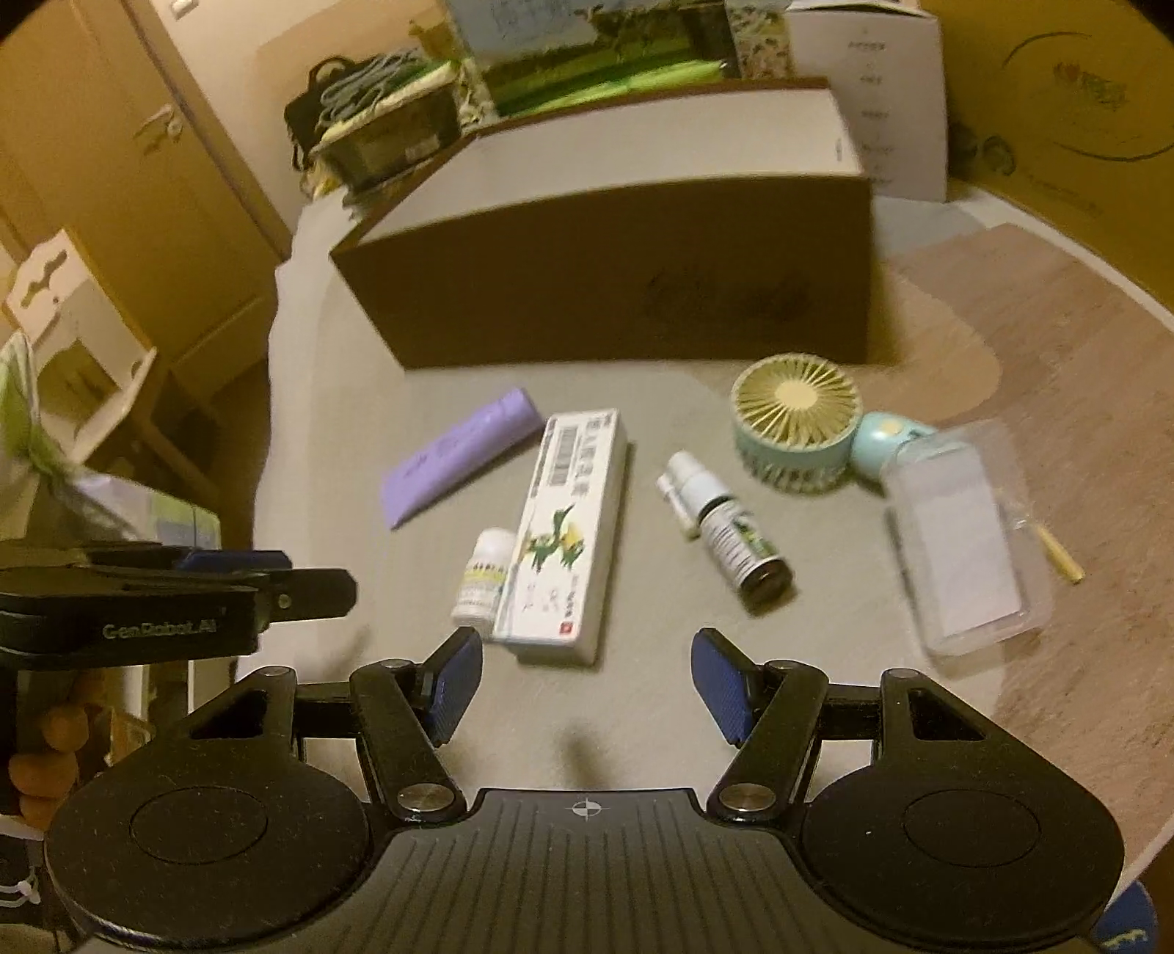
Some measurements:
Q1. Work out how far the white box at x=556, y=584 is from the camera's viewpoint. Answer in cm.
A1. 23.2 centimeters.

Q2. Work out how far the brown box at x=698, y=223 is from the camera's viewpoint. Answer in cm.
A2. 24.3 centimeters.

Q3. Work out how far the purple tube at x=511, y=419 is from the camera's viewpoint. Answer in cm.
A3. 30.9 centimeters.

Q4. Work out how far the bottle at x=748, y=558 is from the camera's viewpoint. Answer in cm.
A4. 21.5 centimeters.

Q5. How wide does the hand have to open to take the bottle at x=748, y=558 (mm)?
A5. 23 millimeters.

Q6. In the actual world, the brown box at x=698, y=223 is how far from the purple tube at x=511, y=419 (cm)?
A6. 14.9 centimeters.

